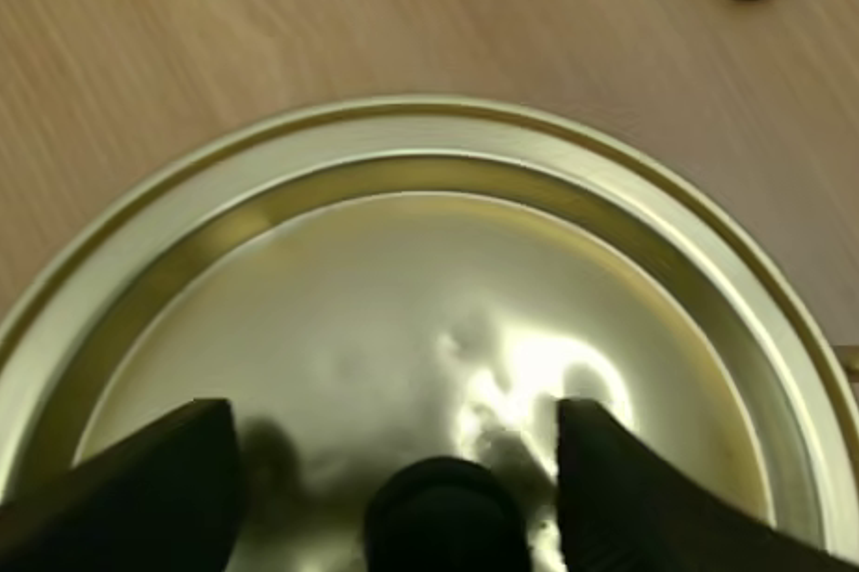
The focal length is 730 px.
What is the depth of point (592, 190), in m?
0.148
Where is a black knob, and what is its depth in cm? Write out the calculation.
Pixel: (447, 556)
Opposite edges: (367, 567), (530, 553)
Size in pixels = √((530 - 367)² + (567 - 553)²) = 164 px
Physical size ≈ 2.6 cm
Distance = focal length × physical size / size in pixels = 730 × 2.6 / 164 = 11.6 cm
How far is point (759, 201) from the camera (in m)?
0.236
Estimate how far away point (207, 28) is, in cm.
22.3
